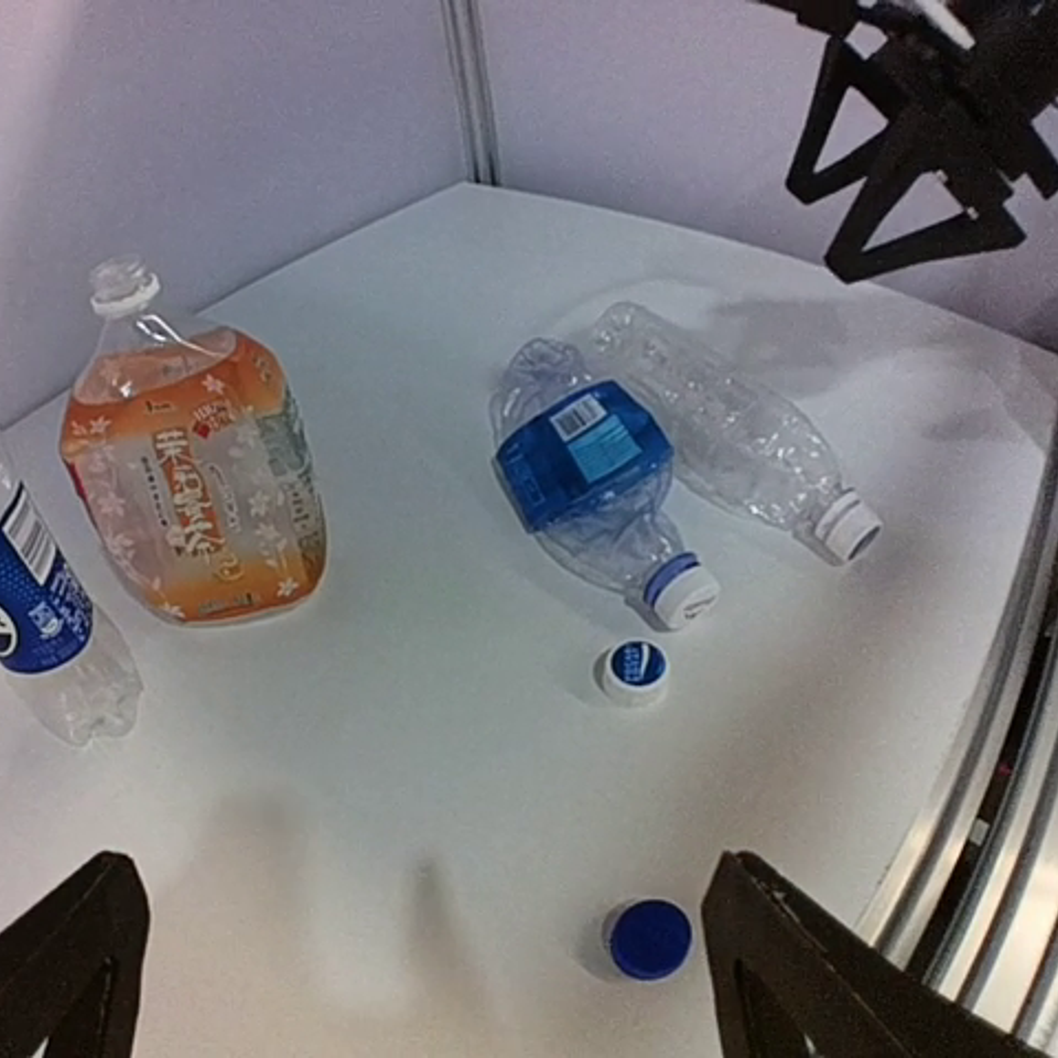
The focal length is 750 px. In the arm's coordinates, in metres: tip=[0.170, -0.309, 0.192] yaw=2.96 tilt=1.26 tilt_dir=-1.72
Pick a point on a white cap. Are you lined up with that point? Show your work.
White cap: at (631, 673)
Where the gripper would land if lowered vertically: (468, 1054)
Gap right in the image ≈ 0.076 m
Gap up in the image ≈ 0.154 m
Image right, in the arm's axes = (cos(yaw), sin(yaw)) = (cos(2.96), sin(2.96)) = (-0.984, 0.181)
Image up, in the arm's axes = (-sin(yaw), cos(yaw)) = (-0.181, -0.984)
Move = gap right × image right + gap up × image up = 0.076 × (-0.984, 0.181) + 0.154 × (-0.181, -0.984) = (-0.103, -0.138) m
New position = tip + move = (0.170, -0.309) + (-0.103, -0.138) = (0.067, -0.447) m
Length of the move = √((-0.103)² + (-0.138)²) = 0.172 m
Lined up (within 0.02 m)? 0.172 ≥ 0.02, so no
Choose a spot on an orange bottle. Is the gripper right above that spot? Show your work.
Orange bottle: at (186, 452)
Where the gripper would land if lowered vertically: (468, 1054)
Gap right in the image ≈ -0.117 m
Gap up in the image ≈ 0.229 m
Image right, in the arm's axes = (cos(yaw), sin(yaw)) = (cos(2.96), sin(2.96)) = (-0.984, 0.181)
Image up, in the arm's axes = (-sin(yaw), cos(yaw)) = (-0.181, -0.984)
Move = gap right × image right + gap up × image up = -0.117 × (-0.984, 0.181) + 0.229 × (-0.181, -0.984) = (0.074, -0.247) m
New position = tip + move = (0.170, -0.309) + (0.074, -0.247) = (0.244, -0.556) m
Length of the move = √(0.074² + (-0.247)²) = 0.258 m
Lined up (within 0.02 m)? 0.258 ≥ 0.02, so no
